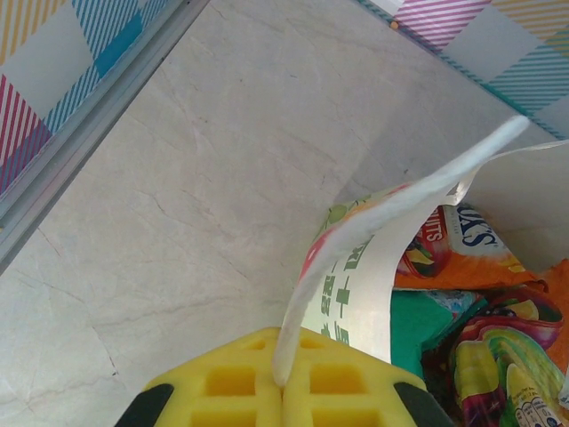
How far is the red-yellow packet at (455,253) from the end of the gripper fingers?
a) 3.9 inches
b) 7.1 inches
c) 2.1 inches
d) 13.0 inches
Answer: b
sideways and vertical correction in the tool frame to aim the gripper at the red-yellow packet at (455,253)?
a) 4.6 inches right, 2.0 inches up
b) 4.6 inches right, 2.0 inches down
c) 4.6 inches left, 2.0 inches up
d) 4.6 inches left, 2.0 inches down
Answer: b
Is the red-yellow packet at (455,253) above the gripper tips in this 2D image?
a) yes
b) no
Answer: a
